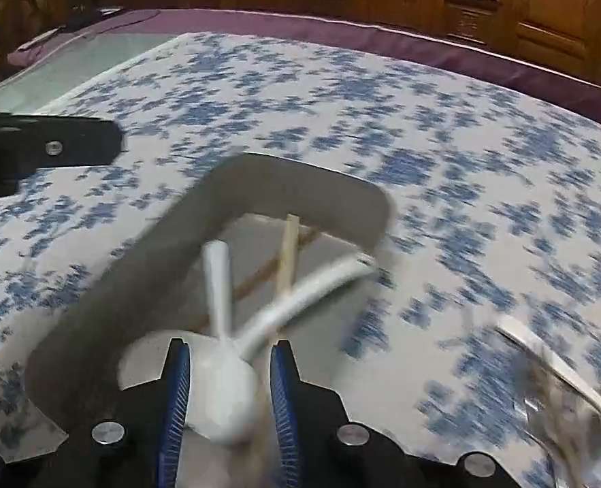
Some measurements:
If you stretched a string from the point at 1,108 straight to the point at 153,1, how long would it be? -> 1.189 m
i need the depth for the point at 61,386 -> 0.182 m
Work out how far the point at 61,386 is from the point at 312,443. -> 0.165 m
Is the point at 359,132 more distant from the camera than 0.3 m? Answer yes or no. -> yes
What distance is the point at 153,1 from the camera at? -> 1.427 m
